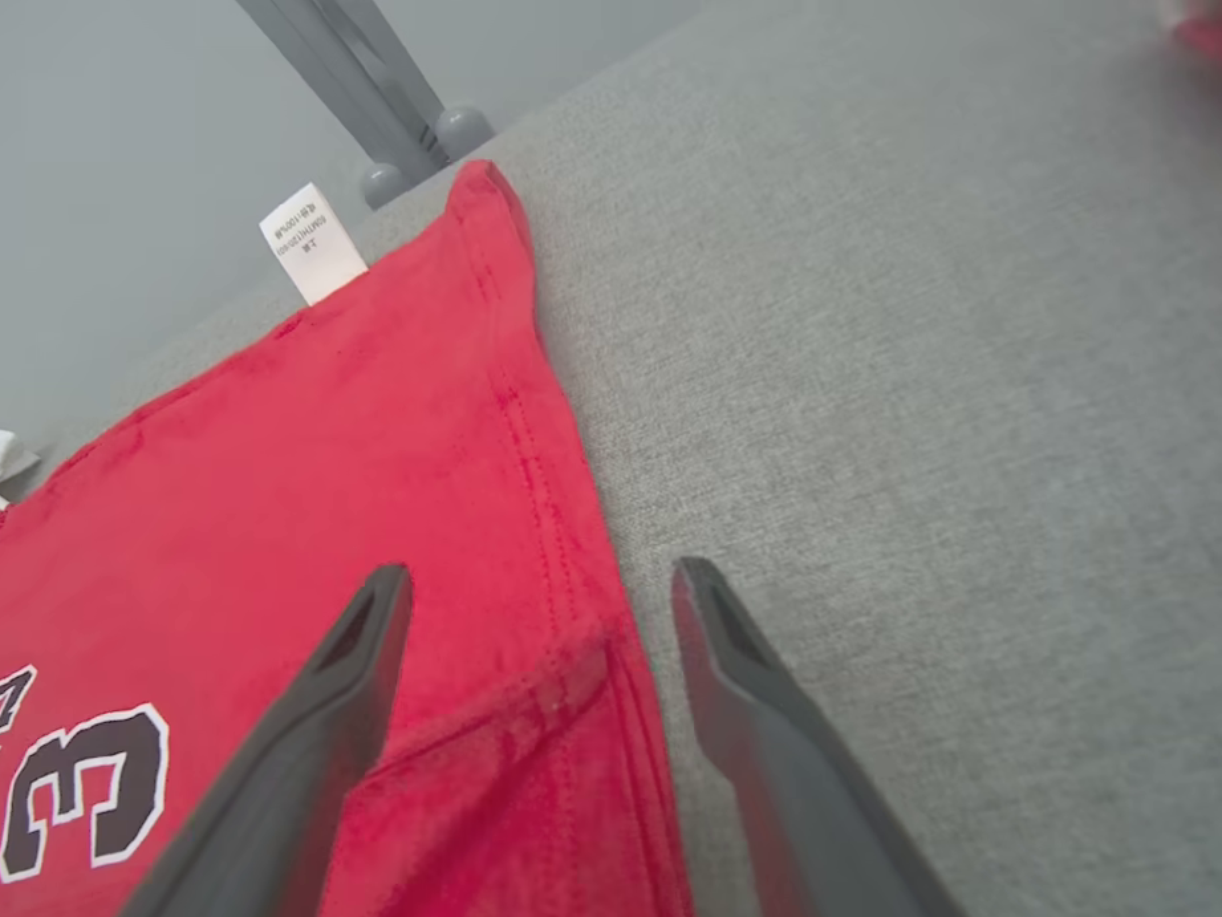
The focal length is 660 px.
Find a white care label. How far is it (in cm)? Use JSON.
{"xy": [307, 235], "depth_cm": 21.7}
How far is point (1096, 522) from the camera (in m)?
0.10
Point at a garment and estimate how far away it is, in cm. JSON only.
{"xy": [19, 733], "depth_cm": 21.3}
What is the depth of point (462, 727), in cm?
13.2
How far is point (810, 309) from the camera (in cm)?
14.2
